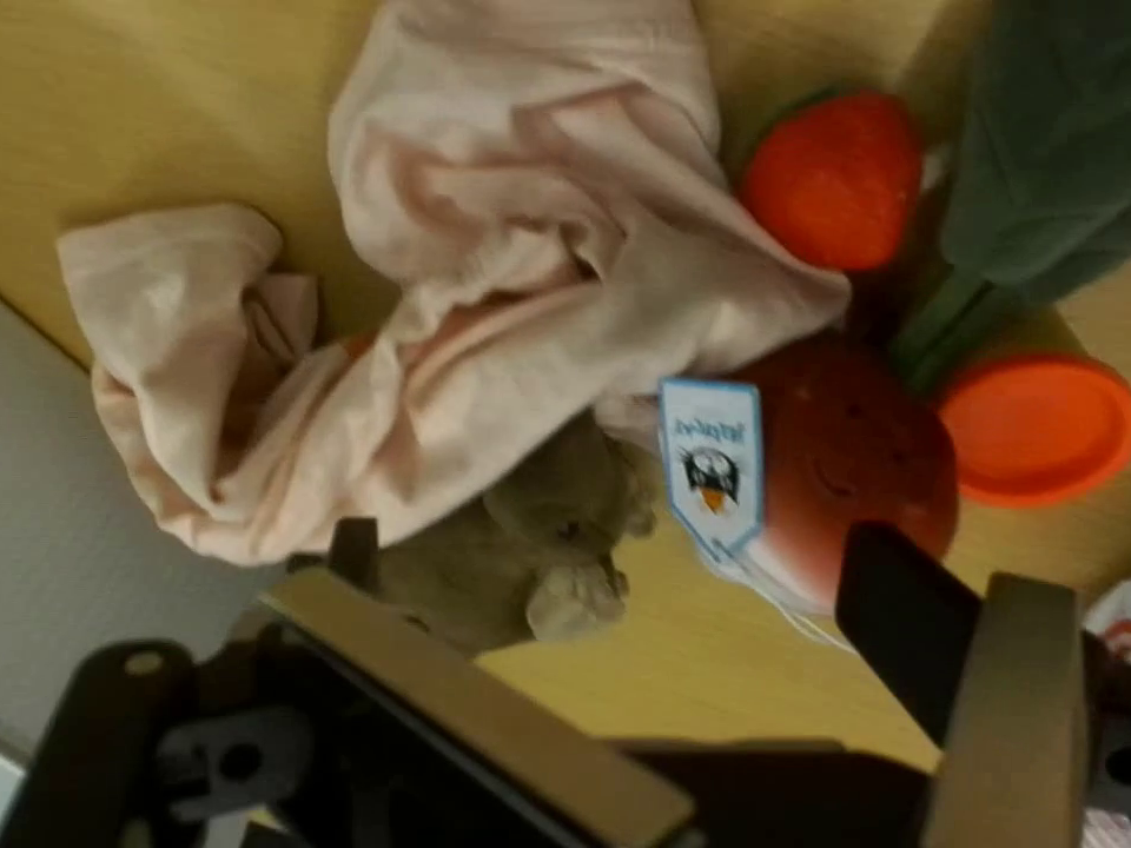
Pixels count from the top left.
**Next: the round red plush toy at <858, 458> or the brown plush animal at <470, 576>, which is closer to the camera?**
The round red plush toy is in front.

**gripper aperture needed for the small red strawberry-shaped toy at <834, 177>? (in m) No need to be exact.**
Around 0.04 m across.

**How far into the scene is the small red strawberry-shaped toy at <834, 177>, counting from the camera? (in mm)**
That's 220 mm.

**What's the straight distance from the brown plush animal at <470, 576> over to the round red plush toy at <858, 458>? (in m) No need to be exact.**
They're about 0.14 m apart.

